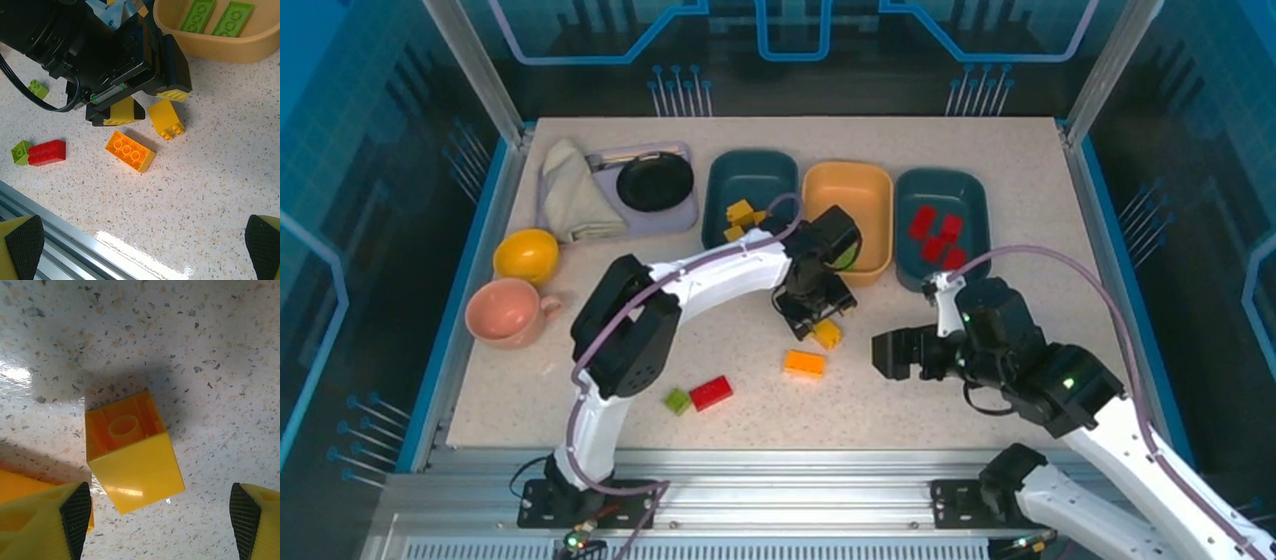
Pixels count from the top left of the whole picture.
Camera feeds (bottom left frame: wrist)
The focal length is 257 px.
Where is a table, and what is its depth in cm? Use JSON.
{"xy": [242, 342], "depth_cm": 11.8}
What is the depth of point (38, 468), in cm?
12.8
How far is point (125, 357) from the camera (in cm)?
10.8
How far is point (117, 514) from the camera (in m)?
0.16
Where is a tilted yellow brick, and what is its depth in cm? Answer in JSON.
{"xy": [133, 455], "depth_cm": 9.6}
